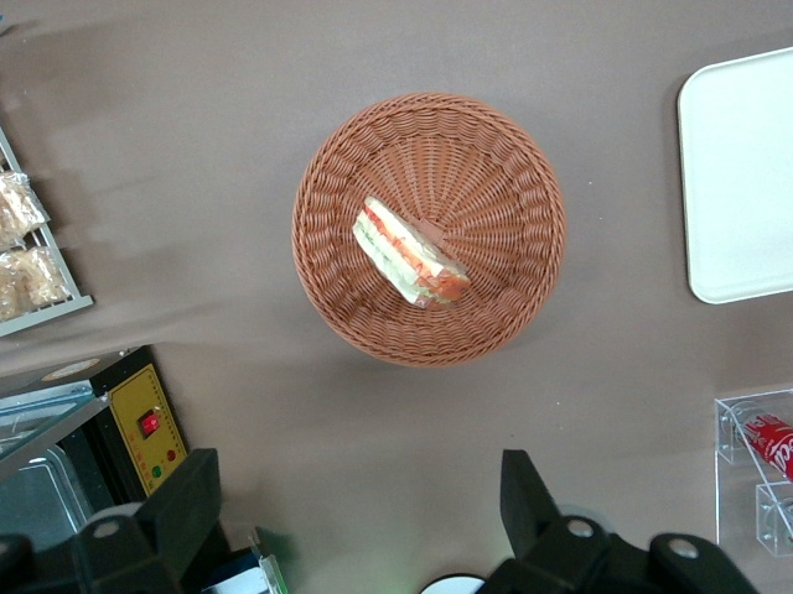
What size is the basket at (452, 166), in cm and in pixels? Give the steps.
Physical span ≈ 28.8 cm
Edge pixels: (428, 94), (428, 365)
Apparent span = 365 − 94 = 271 px
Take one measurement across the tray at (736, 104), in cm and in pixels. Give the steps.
Physical span ≈ 26.3 cm
Edge pixels: (736, 61), (736, 300)
Apparent span = 300 − 61 = 239 px
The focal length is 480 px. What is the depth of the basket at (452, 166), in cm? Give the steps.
Distance = focal length × physical span ÷ apparent span = 480 × 28.8 ÷ 271 = 51.0 cm
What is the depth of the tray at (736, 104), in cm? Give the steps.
Distance = focal length × physical span ÷ apparent span = 480 × 26.3 ÷ 239 = 52.8 cm
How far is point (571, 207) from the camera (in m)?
0.551
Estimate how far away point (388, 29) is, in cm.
51.4
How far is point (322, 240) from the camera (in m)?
0.545
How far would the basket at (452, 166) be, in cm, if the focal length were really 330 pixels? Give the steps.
Distance = focal length × physical span ÷ apparent span = 330 × 28.8 ÷ 271 = 35.1 cm
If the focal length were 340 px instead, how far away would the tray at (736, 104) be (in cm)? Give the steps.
Distance = focal length × physical span ÷ apparent span = 340 × 26.3 ÷ 239 = 37.4 cm
